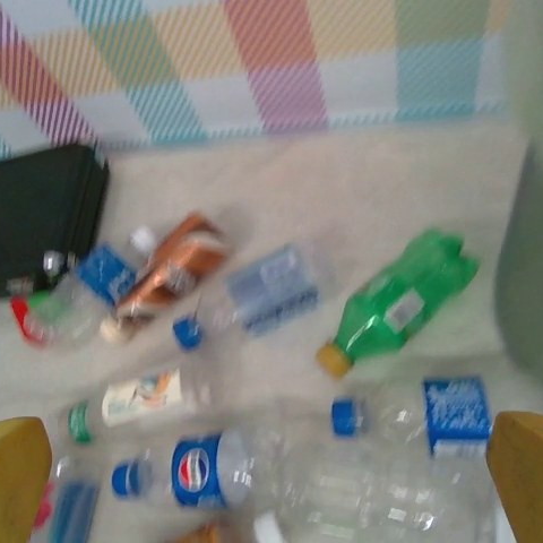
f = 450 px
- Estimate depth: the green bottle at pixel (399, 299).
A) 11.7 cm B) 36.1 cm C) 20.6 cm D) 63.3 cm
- B) 36.1 cm
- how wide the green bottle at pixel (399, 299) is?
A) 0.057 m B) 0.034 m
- A) 0.057 m
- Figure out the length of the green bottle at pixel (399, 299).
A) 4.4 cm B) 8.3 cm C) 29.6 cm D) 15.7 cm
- D) 15.7 cm
